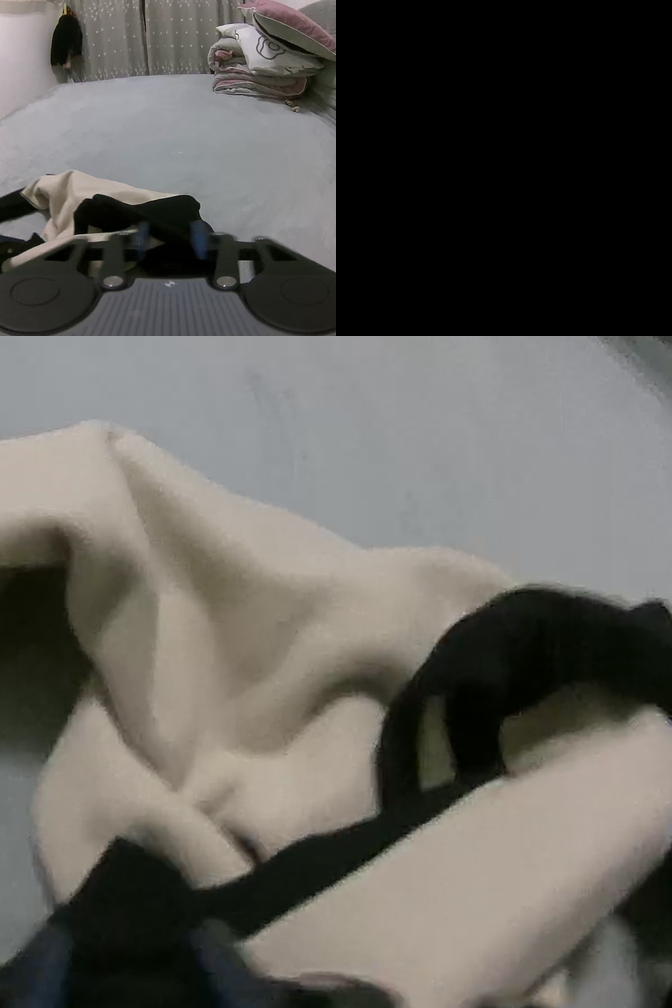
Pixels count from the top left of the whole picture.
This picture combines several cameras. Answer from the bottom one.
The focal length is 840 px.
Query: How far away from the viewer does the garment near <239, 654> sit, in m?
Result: 0.22 meters.
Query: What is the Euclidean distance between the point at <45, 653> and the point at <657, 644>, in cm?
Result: 18 centimeters.
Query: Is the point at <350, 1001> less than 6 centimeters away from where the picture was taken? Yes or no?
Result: No.
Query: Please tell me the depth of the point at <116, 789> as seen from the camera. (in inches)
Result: 8 inches.
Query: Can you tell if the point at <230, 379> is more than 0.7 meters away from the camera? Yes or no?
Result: No.
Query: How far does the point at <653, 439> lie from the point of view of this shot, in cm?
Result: 73 centimeters.
